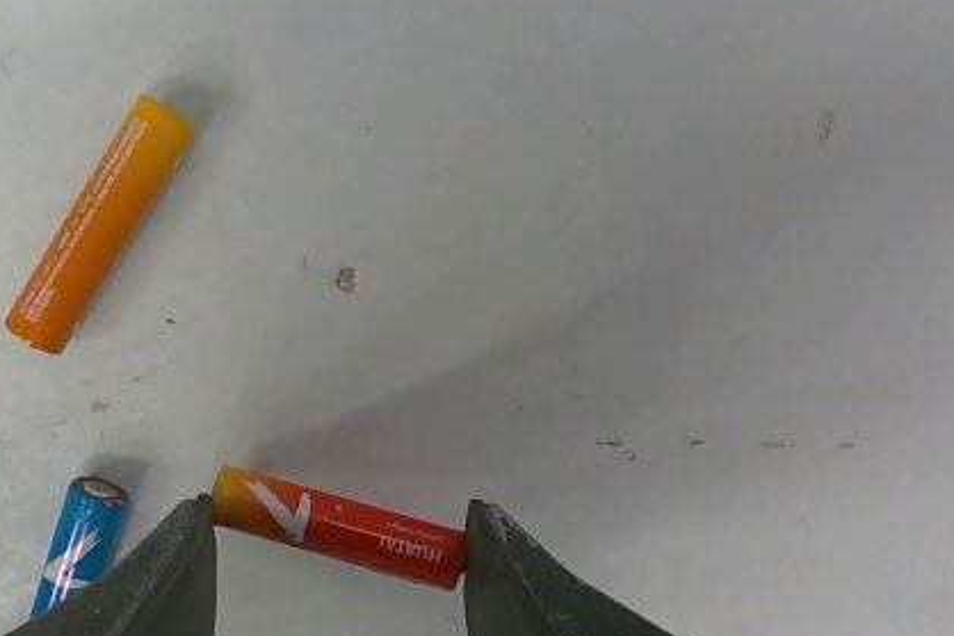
Q: Figure out whether the orange battery at column 140, row 162 lies left or right of the hand.
Options: left | right
A: left
Q: What's the distance from my viewpoint to the orange battery at column 140, row 162?
Options: 9.7 cm | 13.7 cm
A: 13.7 cm
